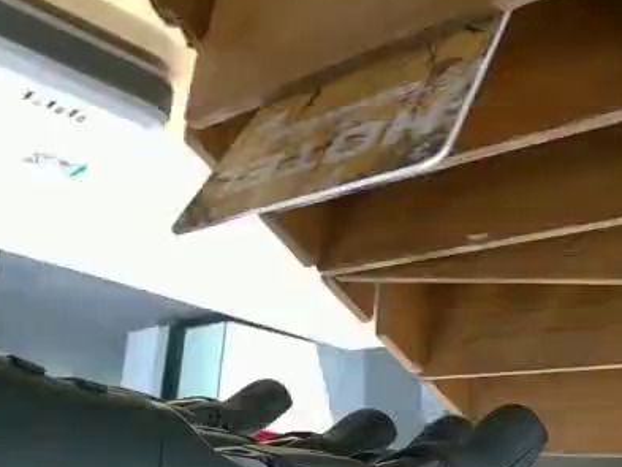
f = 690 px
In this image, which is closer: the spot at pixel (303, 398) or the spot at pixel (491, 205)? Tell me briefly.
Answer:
The spot at pixel (491, 205), I think.
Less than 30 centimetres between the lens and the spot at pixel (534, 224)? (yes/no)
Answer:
Yes
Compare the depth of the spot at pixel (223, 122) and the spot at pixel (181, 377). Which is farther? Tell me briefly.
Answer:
Farther: the spot at pixel (181, 377)
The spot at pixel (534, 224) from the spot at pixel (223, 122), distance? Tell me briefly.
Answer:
Roughly 7.1 centimetres.
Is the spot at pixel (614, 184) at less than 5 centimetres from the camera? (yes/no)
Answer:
No
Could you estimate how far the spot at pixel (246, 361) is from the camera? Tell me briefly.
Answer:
I'd say 352.0 centimetres.
